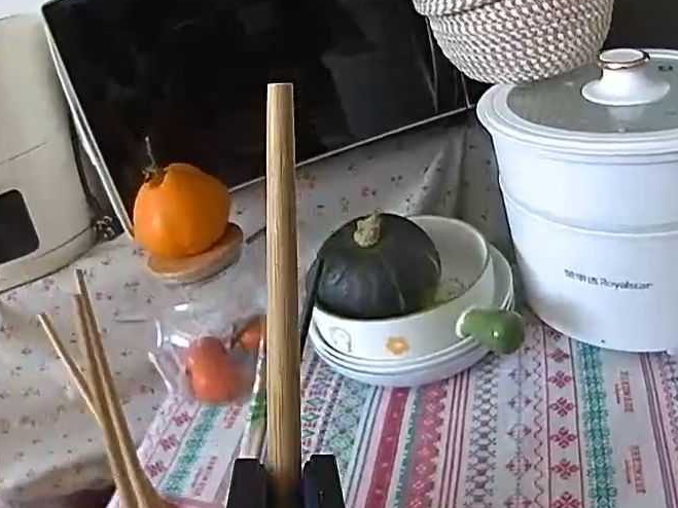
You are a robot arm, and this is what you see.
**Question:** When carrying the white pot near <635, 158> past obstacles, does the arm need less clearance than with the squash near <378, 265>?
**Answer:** no

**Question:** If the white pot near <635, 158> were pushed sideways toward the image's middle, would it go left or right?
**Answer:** left

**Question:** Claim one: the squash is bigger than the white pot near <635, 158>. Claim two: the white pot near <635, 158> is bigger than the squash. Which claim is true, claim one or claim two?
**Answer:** claim two

